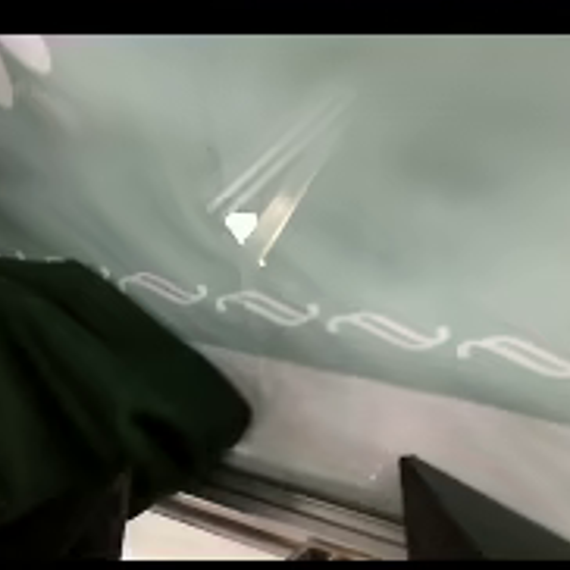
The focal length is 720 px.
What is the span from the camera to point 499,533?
14.1 cm

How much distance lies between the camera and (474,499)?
0.529ft

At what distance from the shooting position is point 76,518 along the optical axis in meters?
0.147

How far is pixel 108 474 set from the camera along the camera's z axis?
17.5 centimetres

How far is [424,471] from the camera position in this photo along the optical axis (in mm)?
181

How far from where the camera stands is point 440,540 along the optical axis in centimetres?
16.2
